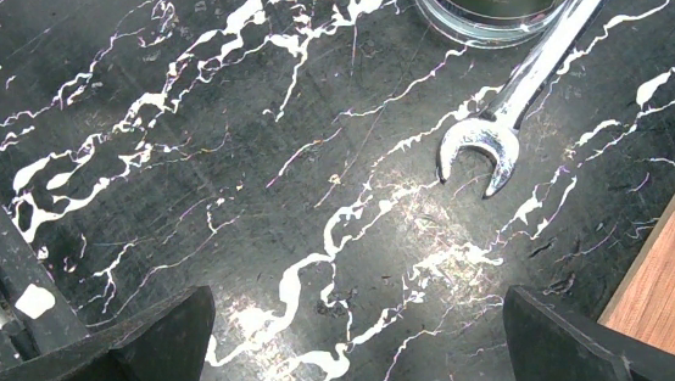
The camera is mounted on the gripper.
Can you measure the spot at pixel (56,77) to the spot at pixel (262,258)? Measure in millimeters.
166
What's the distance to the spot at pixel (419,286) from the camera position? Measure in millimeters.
287
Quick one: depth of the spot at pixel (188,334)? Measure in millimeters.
129
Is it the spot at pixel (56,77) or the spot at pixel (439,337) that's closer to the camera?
spot at pixel (439,337)
